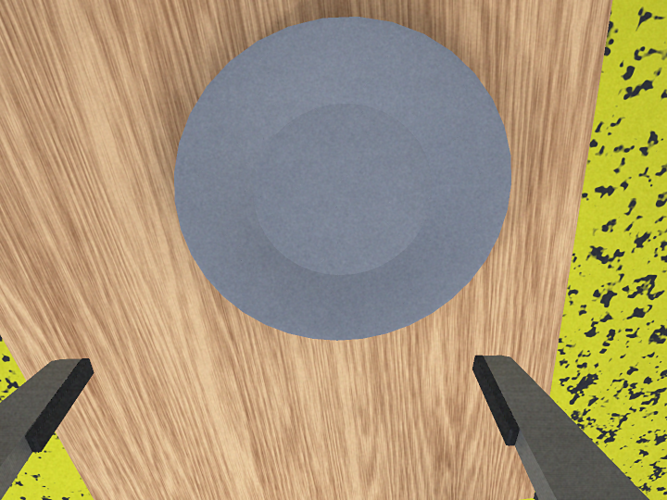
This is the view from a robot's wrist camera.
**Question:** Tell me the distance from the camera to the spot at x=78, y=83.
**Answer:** 214 millimeters

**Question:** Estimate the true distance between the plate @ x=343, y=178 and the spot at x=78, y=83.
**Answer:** 142 millimeters

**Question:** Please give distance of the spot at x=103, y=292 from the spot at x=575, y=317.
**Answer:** 314 millimeters

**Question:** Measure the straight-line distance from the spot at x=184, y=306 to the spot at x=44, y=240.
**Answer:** 88 millimeters

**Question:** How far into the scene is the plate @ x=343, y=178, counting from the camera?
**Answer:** 239 millimeters

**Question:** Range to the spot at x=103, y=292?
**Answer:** 267 millimeters

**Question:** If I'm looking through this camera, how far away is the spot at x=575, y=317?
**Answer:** 298 millimeters

